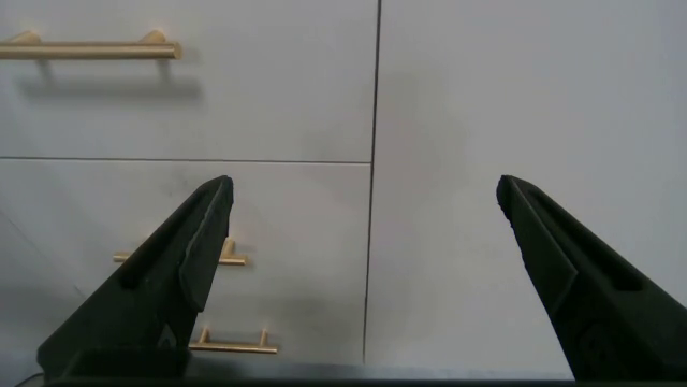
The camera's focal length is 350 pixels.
The drawer fronts located at (184, 108) to point (447, 247), how far? Measure in centimeters. Format: JSON
=> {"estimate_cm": 29.0}
So how far away from us is the drawer fronts located at (184, 108) in this picture? Measure in centimeters. Format: JSON
=> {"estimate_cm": 27.0}
At what distance from the camera does point (676, 79) appear? Measure in centimeters. Format: JSON
=> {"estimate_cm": 23.5}
Estimate depth: point (212, 152). Measure in centimeters. Format: JSON
=> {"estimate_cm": 30.0}
Could you check which is nearer to the camera, point (576, 17) or point (447, 247)? Format: JSON
=> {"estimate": "point (576, 17)"}
Give the depth of point (222, 135) relative to the camera. Measure in centimeters. Format: JSON
=> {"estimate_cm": 28.8}
If I'm looking through this camera, how far away is point (642, 42)? Measure in centimeters. Format: JSON
=> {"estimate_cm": 22.0}
